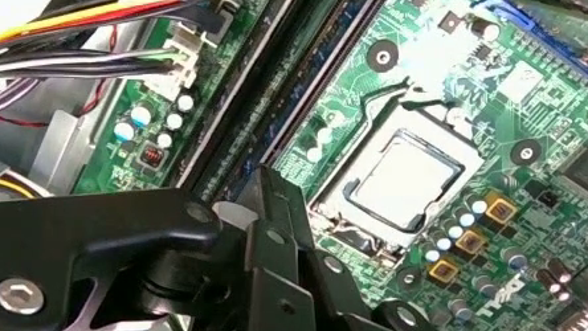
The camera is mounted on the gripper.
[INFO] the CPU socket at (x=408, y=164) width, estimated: 5 centimeters
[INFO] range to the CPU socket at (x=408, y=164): 22 centimeters
